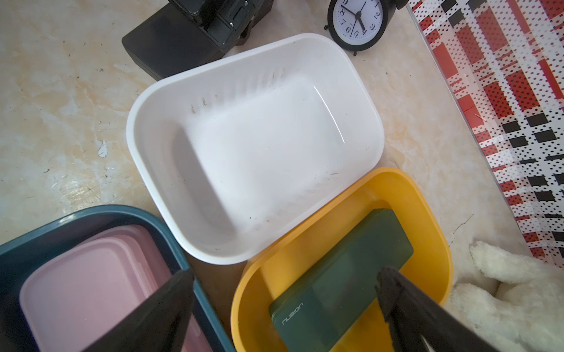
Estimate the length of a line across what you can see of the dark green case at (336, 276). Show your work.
True size ≈ 7.7 cm
Edge pixels: (320, 259), (366, 308)
Size in the image = √((366 - 320)² + (308 - 259)²) = 67 px
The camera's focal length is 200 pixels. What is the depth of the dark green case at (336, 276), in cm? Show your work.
Depth = focal length · true size / size in the image = 200 · 7.7 / 67 = 23.0 cm
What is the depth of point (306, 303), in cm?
21.4
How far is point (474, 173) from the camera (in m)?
0.38
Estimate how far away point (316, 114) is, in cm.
28.5
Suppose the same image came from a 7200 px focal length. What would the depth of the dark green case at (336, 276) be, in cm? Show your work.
Depth = focal length · true size / size in the image = 7200 · 7.7 / 67 = 827.5 cm
